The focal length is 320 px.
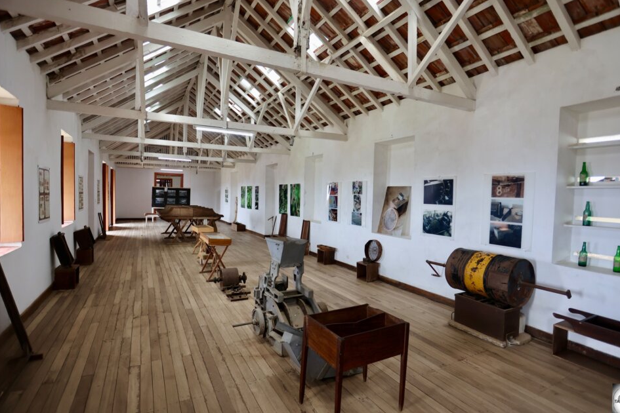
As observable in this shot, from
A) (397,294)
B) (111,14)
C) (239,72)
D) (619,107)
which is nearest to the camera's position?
(111,14)

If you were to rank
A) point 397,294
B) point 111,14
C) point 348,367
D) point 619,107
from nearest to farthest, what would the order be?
1. point 348,367
2. point 111,14
3. point 619,107
4. point 397,294

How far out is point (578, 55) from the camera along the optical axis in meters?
3.74

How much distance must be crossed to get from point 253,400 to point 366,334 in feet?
4.12

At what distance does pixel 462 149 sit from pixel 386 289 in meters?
2.98

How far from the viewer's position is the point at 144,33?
288 cm

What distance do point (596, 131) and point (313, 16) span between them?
4.77m

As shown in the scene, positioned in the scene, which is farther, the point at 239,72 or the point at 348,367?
the point at 239,72

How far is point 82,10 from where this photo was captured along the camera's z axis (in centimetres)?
268

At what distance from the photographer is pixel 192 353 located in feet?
11.9

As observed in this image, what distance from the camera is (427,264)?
5.76 metres

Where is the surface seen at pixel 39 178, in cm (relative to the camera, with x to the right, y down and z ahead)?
(-421, -43, 508)

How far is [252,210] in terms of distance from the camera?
48.2 feet

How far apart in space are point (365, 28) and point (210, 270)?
593cm

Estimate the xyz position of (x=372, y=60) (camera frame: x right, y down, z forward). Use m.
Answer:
(1.18, -2.71, 5.87)

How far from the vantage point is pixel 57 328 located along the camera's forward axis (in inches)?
166

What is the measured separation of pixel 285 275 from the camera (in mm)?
4027

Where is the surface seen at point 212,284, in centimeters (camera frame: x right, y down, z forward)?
(-193, 154, 635)

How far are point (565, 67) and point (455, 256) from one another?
9.13ft

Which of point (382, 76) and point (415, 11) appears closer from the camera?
point (415, 11)

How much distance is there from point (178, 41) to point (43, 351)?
3.62 meters

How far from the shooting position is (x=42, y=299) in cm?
516

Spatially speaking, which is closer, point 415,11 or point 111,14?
point 111,14
